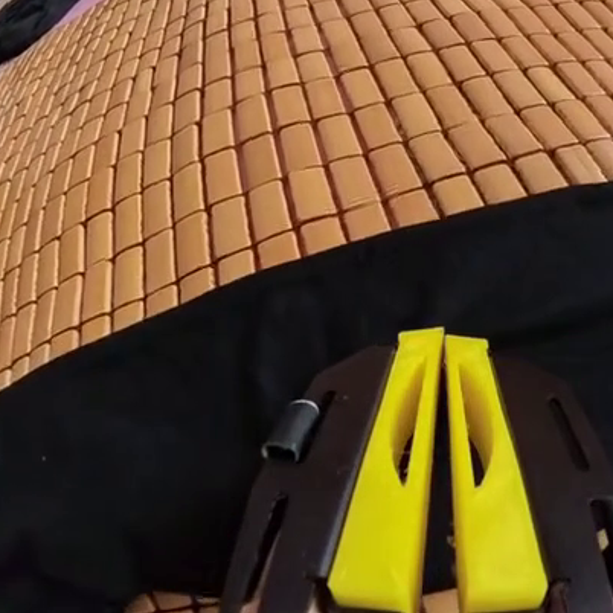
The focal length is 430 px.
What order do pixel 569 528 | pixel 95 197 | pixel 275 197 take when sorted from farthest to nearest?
pixel 95 197, pixel 275 197, pixel 569 528

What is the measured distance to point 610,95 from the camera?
18.0 centimetres

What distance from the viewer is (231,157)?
0.227 m

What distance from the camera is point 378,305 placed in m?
0.160

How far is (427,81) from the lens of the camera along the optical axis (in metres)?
0.215

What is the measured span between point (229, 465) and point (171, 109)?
0.742 ft

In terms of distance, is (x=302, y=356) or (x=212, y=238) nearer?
(x=302, y=356)

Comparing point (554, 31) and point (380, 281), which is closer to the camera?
point (380, 281)

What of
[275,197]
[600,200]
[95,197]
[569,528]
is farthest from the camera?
[95,197]

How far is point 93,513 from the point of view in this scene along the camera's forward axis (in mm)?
166

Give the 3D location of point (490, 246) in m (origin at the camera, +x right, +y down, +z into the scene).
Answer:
(0.071, -0.025, 0.157)

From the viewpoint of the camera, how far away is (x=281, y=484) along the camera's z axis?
8.0cm

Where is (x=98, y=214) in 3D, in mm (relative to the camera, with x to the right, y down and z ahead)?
(-128, -54, 250)

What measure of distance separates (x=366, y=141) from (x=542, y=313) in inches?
4.82

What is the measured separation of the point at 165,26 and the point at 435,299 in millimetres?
363

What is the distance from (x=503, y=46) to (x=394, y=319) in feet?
0.633

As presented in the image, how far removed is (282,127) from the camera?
0.226m

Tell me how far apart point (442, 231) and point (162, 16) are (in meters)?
0.366

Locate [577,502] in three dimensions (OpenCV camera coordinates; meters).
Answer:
(0.046, 0.035, 0.060)

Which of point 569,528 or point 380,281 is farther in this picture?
point 380,281

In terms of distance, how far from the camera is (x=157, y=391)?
17.8cm

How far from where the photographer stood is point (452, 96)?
205 millimetres

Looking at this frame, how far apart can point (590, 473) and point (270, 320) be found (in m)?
0.131
